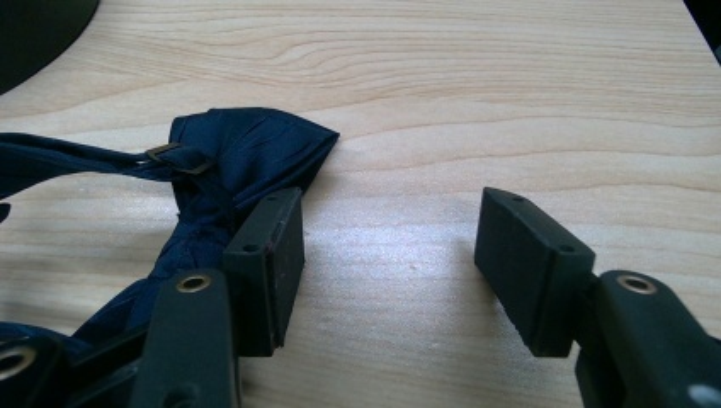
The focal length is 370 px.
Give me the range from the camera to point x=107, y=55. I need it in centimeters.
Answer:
15.4 centimeters or so.
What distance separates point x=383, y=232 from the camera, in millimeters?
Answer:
Depth: 116 millimeters.
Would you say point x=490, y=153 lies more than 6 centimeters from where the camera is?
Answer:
yes
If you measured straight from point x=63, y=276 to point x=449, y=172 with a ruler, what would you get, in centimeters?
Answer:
Roughly 12.3 centimeters.
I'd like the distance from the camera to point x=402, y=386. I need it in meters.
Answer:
It's roughly 0.095 meters from the lens.
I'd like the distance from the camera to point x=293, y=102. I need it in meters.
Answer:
Estimated at 0.141 meters.
